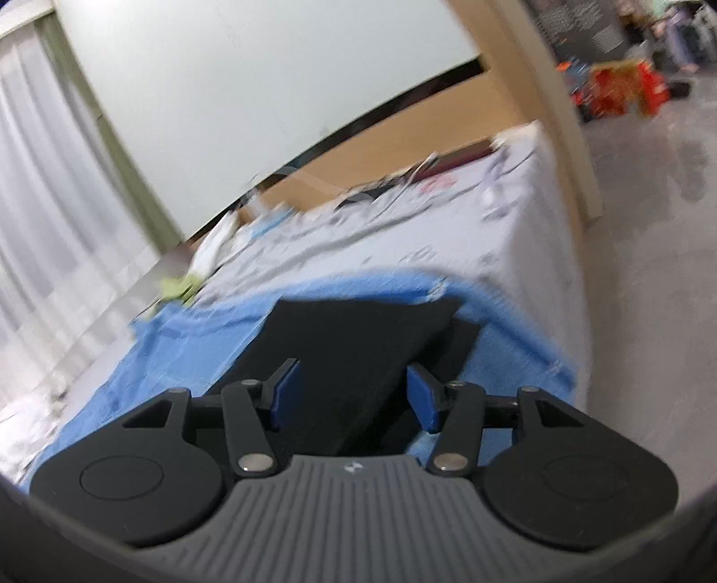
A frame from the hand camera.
Check if point <569, 361> is closer to camera than point <98, 362>. Yes or no?
Answer: Yes
What is the direct line distance between point <451, 155> and point <535, 294>?
Answer: 34.7 cm
how far between point <125, 184> and point <569, 361>
Answer: 194.3 cm
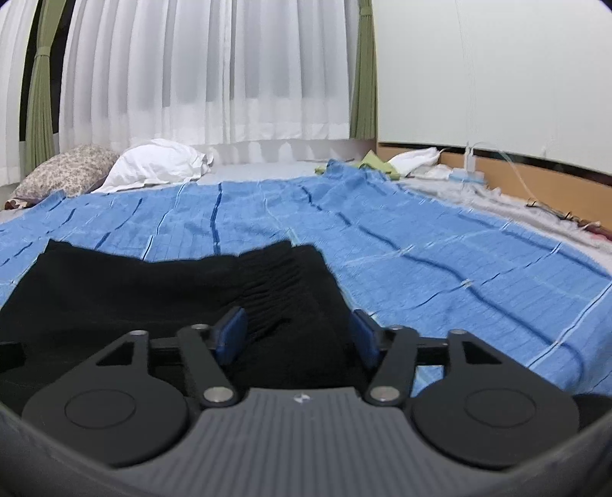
Check if point <170, 138> is closer to camera than point <491, 146>. Yes or no?
Answer: No
What is the direct line distance between point <454, 154> and point <170, 138>?
Answer: 154.1 cm
how far between point <491, 146> and point <430, 39>
Answer: 62.0 cm
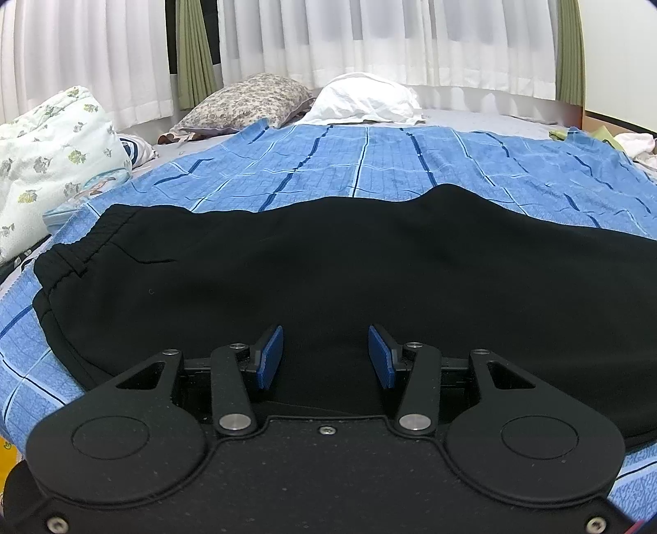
Check if point <386, 85> is closer to camera than point <86, 272>. Yes or no?
Answer: No
What is the direct line distance between point <86, 272> and point <386, 85>?
Answer: 118.8 cm
how far between point <440, 71> and point <458, 12>
Answer: 38.4 cm
